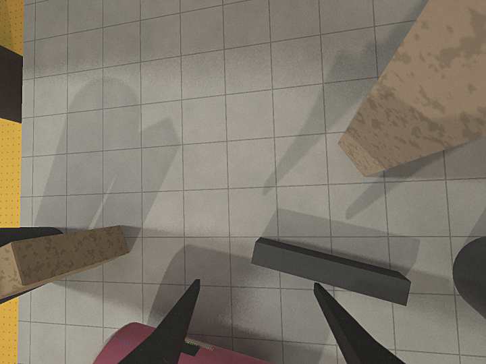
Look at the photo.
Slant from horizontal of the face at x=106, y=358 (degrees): 57
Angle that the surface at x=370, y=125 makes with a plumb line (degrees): 0
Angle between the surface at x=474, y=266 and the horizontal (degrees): 84
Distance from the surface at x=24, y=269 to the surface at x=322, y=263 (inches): 6
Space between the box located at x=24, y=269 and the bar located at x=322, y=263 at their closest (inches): 4
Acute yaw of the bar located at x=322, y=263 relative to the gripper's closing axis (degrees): 10
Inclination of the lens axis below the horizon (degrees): 77
